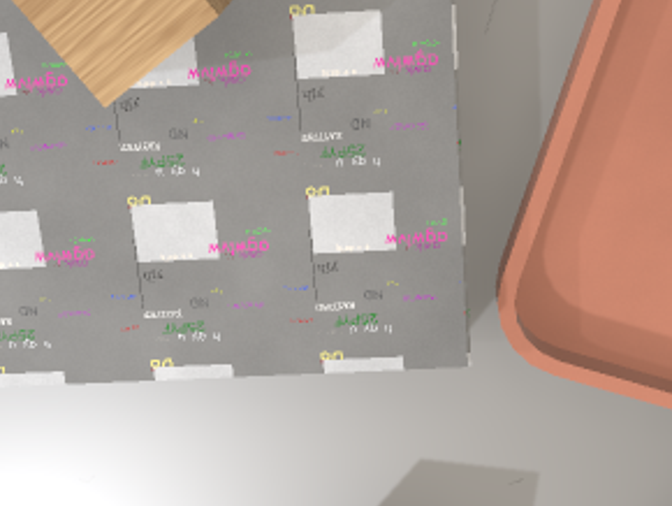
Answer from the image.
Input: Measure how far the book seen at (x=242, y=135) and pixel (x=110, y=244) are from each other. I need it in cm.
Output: 5.2cm
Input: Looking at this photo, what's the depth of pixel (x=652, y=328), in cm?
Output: 39.7cm
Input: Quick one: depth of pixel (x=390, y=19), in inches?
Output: 13.6in
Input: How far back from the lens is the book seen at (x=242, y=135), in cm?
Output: 35.9cm
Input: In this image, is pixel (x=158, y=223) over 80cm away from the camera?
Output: No
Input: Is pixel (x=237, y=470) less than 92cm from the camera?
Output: Yes
